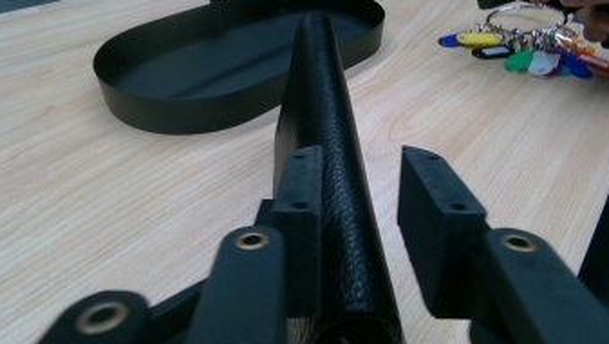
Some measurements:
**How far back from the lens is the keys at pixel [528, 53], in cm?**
About 38.8 centimetres from the camera.

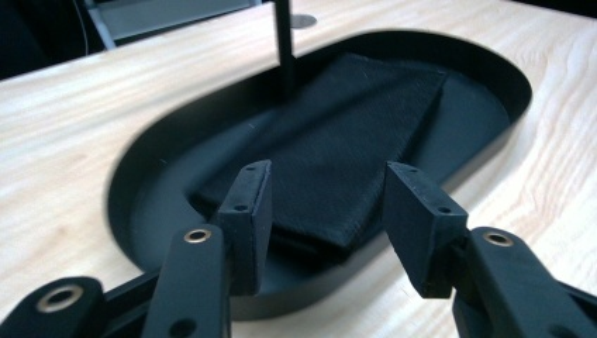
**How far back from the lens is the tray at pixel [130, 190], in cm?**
About 17.8 centimetres from the camera.

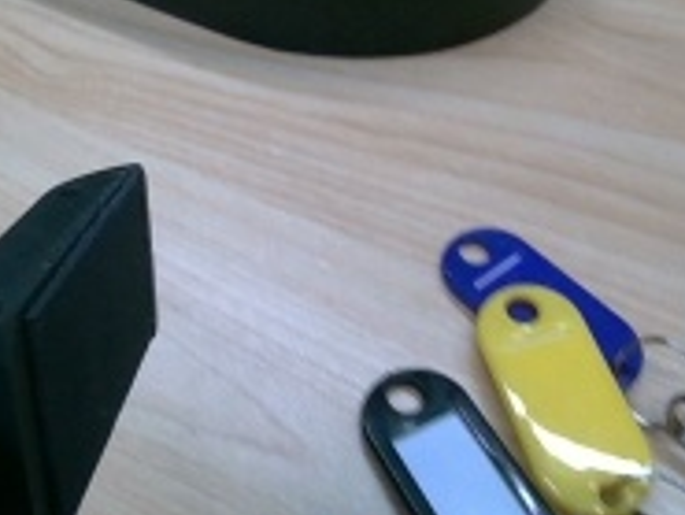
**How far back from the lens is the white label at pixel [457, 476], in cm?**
About 14.3 centimetres from the camera.

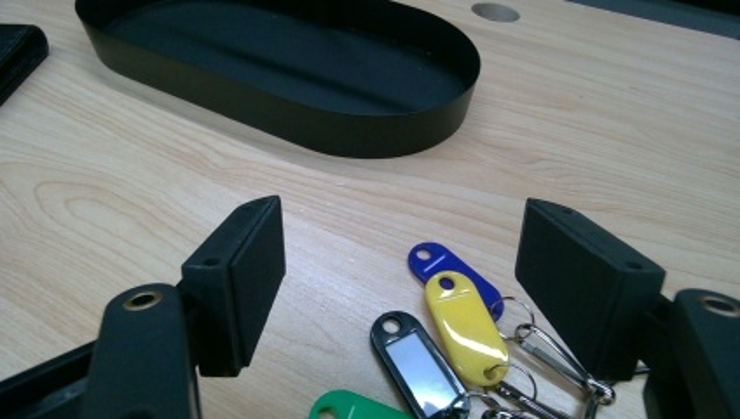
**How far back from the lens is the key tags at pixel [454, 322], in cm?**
About 14.6 centimetres from the camera.

